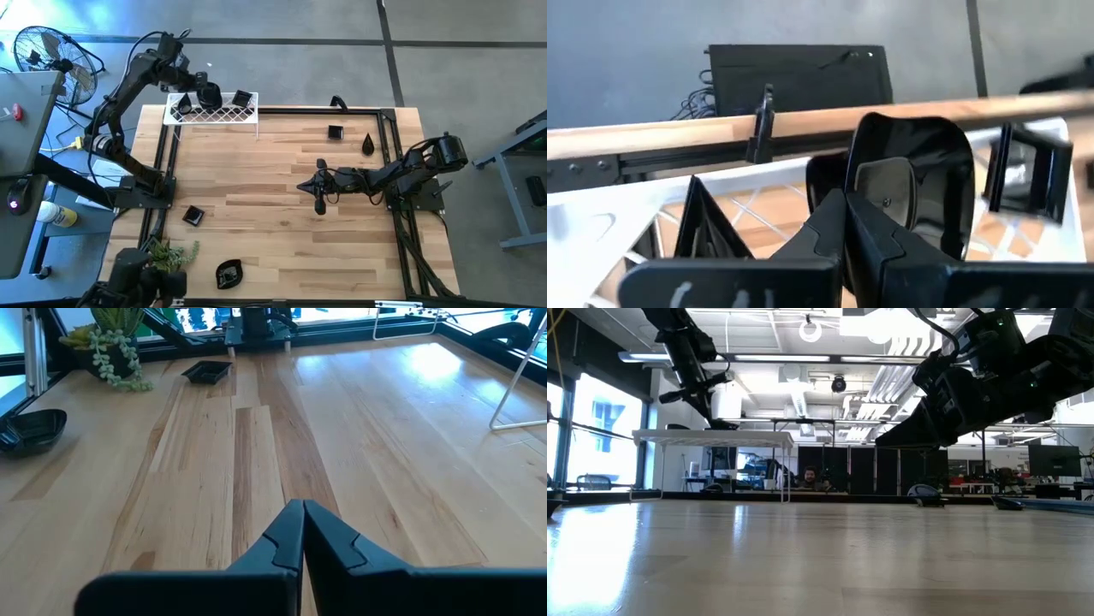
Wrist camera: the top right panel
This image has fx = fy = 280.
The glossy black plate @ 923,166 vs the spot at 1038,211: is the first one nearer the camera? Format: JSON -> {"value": true}
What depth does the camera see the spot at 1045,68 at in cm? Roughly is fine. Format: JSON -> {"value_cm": 145}
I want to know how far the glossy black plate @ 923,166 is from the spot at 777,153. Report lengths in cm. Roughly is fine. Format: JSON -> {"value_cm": 18}
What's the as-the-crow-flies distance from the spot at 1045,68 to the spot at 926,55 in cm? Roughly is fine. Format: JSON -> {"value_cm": 74}
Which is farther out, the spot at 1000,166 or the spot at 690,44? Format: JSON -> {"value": "spot at 690,44"}
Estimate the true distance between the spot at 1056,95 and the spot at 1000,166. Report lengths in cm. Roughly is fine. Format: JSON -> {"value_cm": 36}
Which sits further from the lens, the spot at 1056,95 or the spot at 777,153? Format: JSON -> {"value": "spot at 1056,95"}
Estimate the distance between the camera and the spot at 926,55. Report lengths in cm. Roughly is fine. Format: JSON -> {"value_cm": 125}
